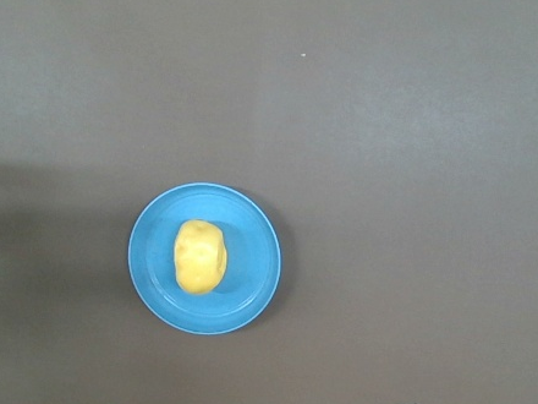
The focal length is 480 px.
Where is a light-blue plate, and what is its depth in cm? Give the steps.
Pixel: (243, 291)
Edge pixels: (128, 258), (280, 258)
Size in the image = 280 - 128 = 152 px
Physical size: about 20.0 cm
Distance from the camera = focal length * physical size / size in the image = 480 * 20.0 / 152 = 63.2 cm
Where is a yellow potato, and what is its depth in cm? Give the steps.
Pixel: (201, 251)
Edge pixels: (200, 220), (200, 293)
Size in the image = 293 - 220 = 73 px
Physical size: about 8.8 cm
Distance from the camera = focal length * physical size / size in the image = 480 * 8.8 / 73 = 57.9 cm
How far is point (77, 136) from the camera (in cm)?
61.3
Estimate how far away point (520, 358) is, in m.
0.62
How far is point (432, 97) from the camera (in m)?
0.57
